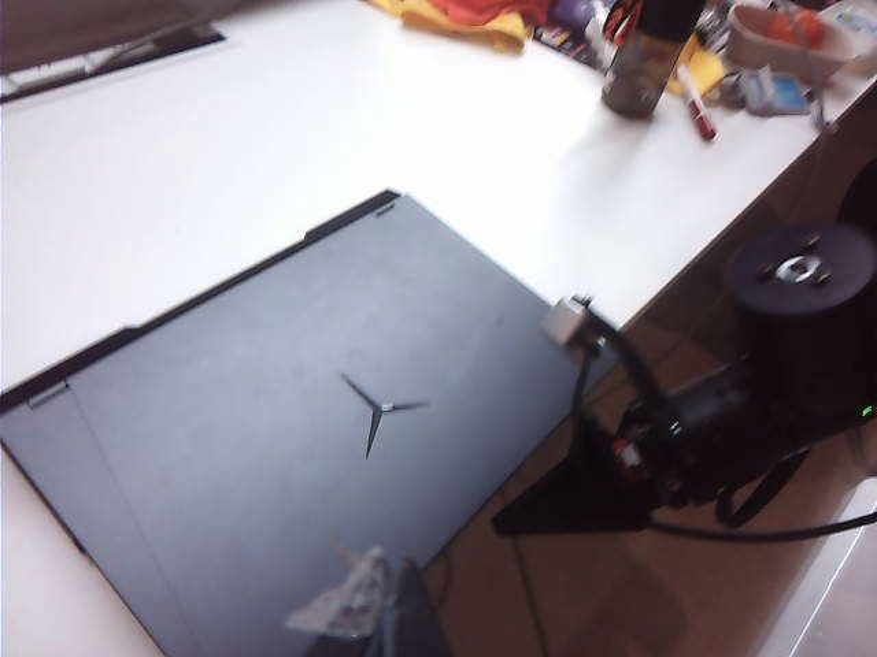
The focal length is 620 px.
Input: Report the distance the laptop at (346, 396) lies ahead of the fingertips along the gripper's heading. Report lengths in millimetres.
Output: 292 millimetres
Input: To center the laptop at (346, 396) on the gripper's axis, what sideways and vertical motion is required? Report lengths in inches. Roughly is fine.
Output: Left by 3 inches and down by 7 inches
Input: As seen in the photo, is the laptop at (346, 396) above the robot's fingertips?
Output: Yes
